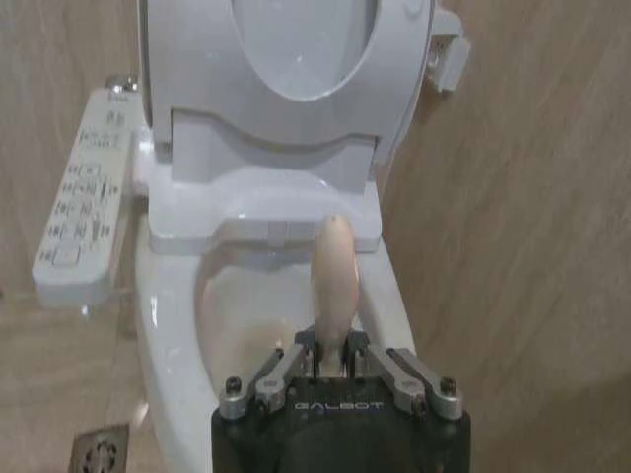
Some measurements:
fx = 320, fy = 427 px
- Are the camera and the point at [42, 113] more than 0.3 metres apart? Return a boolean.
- True
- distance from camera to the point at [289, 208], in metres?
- About 0.529 metres from the camera.
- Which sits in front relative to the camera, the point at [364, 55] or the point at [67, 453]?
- The point at [364, 55], it seems.
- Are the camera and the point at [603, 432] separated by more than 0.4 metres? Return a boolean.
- True
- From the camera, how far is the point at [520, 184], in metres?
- It's roughly 0.646 metres from the lens.
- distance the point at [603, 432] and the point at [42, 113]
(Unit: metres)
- Looks like 1.095 metres.
